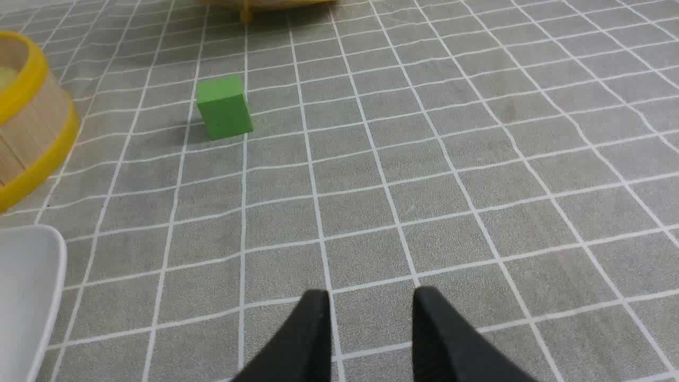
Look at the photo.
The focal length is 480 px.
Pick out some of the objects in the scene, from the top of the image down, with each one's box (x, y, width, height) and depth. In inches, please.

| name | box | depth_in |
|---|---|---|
| yellow and wooden container | [0, 31, 80, 182] | 14.6 |
| green block | [196, 75, 57, 65] | 14.6 |
| white plate | [0, 225, 66, 157] | 11.4 |

